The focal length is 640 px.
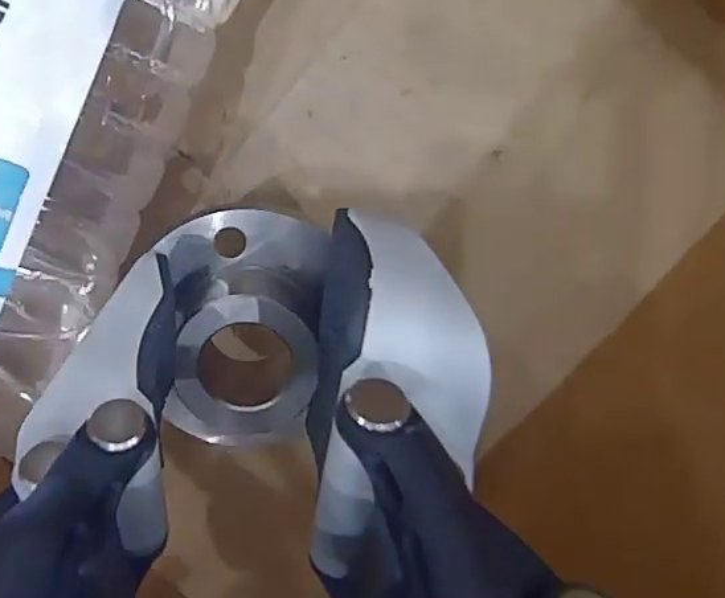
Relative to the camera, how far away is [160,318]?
0.109 metres

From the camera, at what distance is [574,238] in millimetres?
185

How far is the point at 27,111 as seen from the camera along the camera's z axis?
0.114 meters

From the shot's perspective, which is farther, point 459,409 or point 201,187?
point 201,187

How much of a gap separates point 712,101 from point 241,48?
0.126 m

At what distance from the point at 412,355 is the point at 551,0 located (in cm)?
11.7

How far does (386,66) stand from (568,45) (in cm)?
4.7

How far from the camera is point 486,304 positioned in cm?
18.9

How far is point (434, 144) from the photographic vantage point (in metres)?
0.174

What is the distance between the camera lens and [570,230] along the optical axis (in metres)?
0.185

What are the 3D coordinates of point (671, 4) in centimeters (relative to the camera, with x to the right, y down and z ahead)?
(7.9, -7.5, 17.0)

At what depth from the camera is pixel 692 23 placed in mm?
172

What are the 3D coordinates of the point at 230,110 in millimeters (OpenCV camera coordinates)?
(-37, -51, 167)

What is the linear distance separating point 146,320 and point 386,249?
0.141 feet

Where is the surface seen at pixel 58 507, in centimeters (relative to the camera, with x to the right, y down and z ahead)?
(-3.7, 2.6, 7.3)

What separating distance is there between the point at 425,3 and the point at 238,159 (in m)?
0.064

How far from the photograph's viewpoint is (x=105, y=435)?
0.083 meters

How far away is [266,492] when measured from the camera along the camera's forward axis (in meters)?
0.199
